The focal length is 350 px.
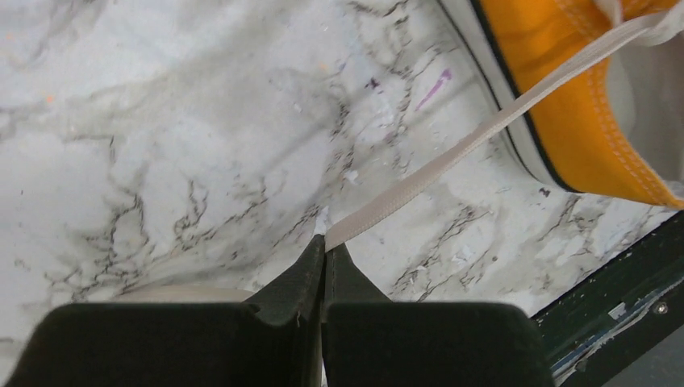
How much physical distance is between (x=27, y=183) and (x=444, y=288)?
22.1 centimetres

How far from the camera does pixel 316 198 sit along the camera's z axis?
0.591 feet

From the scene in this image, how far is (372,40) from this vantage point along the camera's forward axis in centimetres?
16.2

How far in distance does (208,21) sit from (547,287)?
27.1cm

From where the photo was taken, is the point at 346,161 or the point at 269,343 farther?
the point at 346,161

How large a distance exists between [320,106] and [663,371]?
42.2 cm

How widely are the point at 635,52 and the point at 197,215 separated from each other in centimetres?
21.1

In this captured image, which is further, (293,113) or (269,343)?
(293,113)

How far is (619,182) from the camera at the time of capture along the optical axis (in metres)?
0.161

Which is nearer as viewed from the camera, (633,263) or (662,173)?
(662,173)

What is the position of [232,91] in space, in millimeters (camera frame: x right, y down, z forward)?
(-49, -47, 153)

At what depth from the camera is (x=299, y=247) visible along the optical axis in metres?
0.187

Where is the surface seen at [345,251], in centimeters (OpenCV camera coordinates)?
(0.0, 1.9, 12.1)

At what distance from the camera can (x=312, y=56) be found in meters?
0.157

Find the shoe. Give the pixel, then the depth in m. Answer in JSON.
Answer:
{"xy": [581, 105], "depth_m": 0.152}

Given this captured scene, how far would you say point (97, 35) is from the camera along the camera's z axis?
0.133m

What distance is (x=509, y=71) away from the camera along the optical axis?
156 millimetres

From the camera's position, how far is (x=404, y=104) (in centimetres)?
17.7
